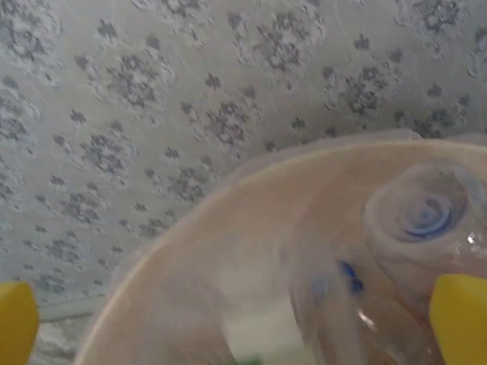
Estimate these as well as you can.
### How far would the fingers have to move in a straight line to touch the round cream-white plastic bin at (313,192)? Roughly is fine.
15 centimeters

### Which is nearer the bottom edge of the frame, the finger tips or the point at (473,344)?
the point at (473,344)

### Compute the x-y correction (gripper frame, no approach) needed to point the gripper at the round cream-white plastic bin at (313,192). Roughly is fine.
right: 5 centimeters; down: 5 centimeters

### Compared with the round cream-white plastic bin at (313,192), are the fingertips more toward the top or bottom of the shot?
bottom

